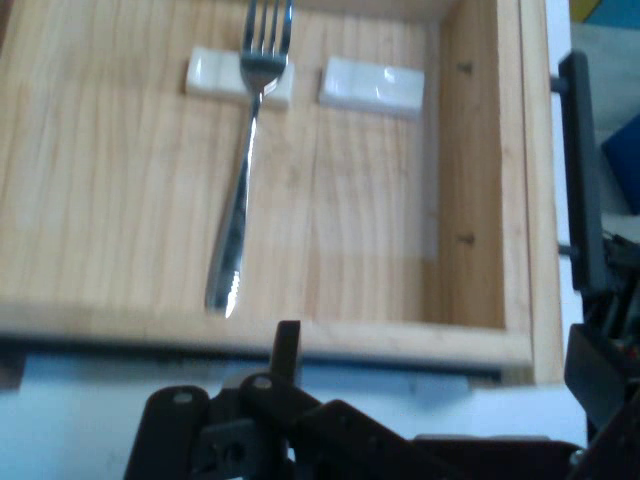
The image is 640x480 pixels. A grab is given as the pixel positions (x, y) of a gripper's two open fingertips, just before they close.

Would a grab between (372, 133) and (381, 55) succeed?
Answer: Yes

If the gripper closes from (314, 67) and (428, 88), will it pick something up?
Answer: No

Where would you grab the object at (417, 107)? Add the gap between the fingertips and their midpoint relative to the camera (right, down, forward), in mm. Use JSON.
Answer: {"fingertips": [[366, 124], [374, 61]], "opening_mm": 53, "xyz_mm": [37, -109, 451]}

